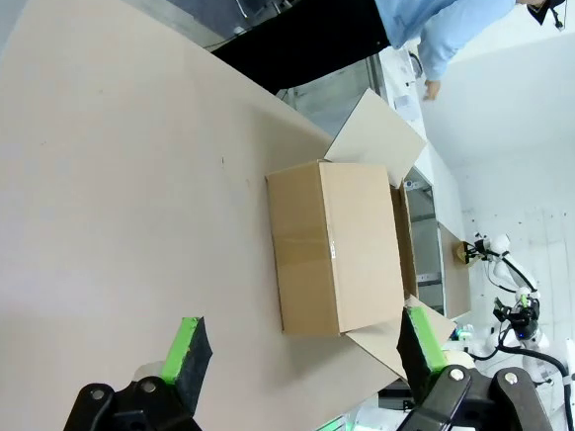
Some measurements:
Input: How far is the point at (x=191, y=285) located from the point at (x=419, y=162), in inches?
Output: Around 51.7 inches.
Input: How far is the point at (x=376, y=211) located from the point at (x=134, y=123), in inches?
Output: Around 15.6 inches.
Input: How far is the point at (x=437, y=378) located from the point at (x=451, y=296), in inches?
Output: Around 85.0 inches.
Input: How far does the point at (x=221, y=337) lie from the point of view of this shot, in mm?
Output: Around 435 millimeters.
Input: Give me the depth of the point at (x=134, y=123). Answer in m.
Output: Around 0.382 meters.
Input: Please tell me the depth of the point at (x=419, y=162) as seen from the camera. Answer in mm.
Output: Around 1483 millimeters.
